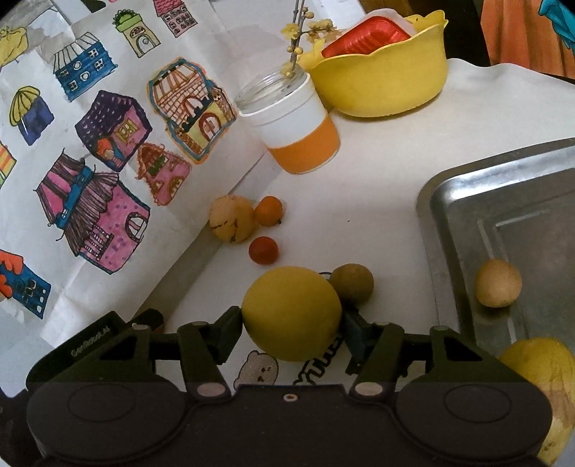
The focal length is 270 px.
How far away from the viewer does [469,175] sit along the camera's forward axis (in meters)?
0.166

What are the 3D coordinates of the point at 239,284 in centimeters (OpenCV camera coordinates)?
(-4.6, 3.3, 24.1)

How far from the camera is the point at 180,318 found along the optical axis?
25.1 centimetres

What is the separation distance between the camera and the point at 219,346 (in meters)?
0.097

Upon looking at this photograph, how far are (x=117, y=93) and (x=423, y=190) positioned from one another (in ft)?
0.884

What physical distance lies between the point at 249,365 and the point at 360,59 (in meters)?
0.278

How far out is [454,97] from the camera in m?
0.249

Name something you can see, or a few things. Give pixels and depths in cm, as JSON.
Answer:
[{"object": "tan round fruit", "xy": [498, 283], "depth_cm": 10.8}, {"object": "small red fruit", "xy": [263, 250], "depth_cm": 22.8}, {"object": "olive-brown fruit", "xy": [352, 283], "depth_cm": 16.1}, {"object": "small orange fruit", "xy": [268, 210], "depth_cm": 25.5}, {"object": "metal tray", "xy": [452, 200], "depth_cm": 17.5}, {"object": "orange-and-white cup", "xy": [295, 125], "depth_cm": 24.6}]

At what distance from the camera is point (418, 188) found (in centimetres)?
20.3

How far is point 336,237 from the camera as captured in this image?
0.217m

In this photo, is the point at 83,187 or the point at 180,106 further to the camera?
the point at 180,106

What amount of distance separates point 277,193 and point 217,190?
0.226 feet

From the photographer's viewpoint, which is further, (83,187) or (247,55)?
(247,55)

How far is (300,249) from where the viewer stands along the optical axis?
0.754 ft

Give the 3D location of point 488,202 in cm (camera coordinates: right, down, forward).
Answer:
(14.7, -3.4, 15.8)

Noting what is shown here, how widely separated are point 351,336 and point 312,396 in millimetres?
61

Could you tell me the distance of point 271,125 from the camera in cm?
24.6

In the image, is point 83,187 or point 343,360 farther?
point 83,187
